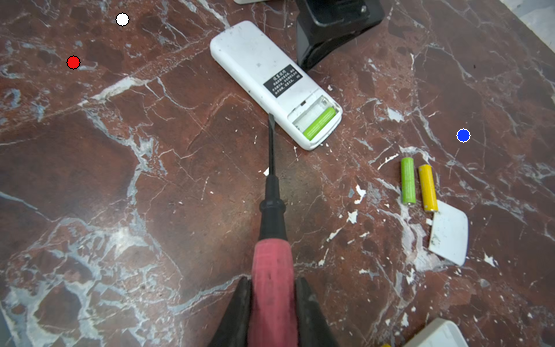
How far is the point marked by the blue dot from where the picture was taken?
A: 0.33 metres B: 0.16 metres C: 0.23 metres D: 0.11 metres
C: 0.23 metres
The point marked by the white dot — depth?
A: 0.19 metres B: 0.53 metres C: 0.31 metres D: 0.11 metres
A: 0.19 metres
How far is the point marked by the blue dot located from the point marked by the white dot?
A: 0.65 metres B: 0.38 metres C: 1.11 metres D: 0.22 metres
B: 0.38 metres
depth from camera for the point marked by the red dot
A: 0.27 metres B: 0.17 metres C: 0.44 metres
B: 0.17 metres
